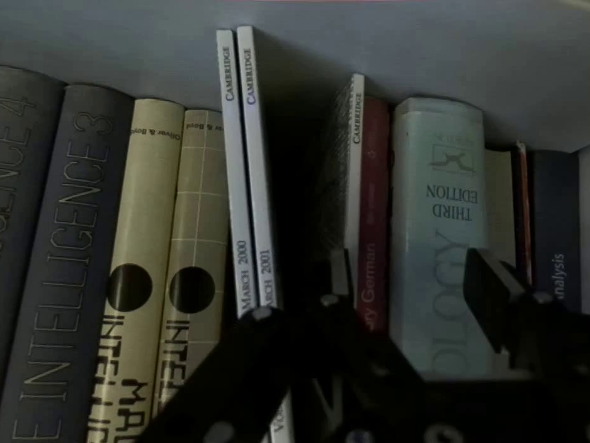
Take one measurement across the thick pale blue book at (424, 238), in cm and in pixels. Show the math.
Real span: about 4.2 cm
Edges: (391, 240), (487, 236)
Apparent span = sqrt((487 - 391)^2 + (240 - 236)^2) = 96 px
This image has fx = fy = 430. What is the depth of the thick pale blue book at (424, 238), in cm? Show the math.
Distance = focal length * real span / apparent span = 430 * 4.2 / 96 = 18.8 cm
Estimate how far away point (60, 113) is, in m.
0.22
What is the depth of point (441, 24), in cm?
15.1
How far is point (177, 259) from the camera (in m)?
0.22
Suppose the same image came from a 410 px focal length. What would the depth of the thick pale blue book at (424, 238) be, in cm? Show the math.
Distance = focal length * real span / apparent span = 410 * 4.2 / 96 = 17.9 cm
